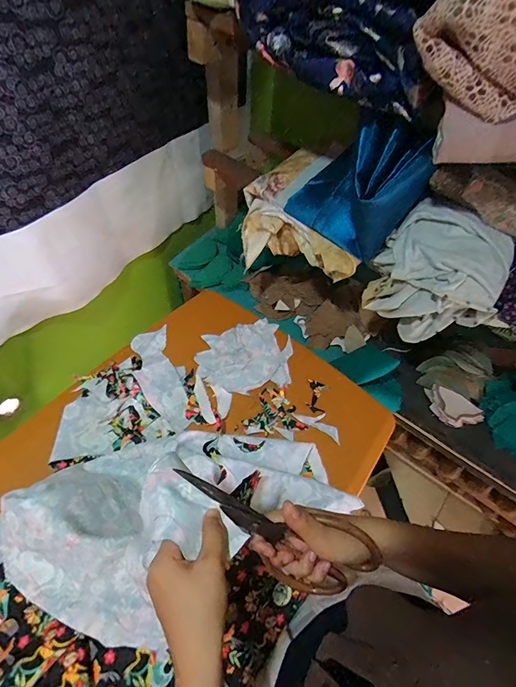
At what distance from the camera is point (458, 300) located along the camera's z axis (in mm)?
528

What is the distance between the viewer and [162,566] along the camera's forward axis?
0.947ft

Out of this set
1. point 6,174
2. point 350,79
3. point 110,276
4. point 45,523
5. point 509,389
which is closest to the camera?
point 45,523

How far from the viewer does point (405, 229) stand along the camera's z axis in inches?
22.55

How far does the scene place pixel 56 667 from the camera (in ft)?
1.365

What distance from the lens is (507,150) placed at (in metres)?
0.416

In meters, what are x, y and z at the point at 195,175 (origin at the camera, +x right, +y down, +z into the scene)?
(-0.158, -0.428, 0.916)

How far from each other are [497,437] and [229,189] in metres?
0.821

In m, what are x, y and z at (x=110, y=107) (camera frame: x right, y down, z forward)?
(-0.266, -0.426, 0.648)

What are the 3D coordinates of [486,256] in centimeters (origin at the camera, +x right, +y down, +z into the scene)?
(32.9, -12.6, 52.0)

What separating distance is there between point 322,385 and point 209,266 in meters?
0.462

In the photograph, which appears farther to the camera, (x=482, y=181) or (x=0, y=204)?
(x=0, y=204)

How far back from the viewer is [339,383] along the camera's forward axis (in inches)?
25.64

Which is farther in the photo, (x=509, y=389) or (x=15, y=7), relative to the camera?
(x=509, y=389)

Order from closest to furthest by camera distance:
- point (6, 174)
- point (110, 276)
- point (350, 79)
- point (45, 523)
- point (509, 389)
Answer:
point (45, 523) → point (350, 79) → point (6, 174) → point (509, 389) → point (110, 276)

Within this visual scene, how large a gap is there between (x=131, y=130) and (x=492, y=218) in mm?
664

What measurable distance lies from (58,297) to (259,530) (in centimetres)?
64.9

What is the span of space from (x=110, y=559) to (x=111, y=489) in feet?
0.290

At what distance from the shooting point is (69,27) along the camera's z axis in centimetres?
53.2

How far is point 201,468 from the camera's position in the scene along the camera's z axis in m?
0.534

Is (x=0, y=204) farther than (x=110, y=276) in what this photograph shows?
No

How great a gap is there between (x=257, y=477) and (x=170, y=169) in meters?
0.747

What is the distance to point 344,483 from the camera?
1.967 ft
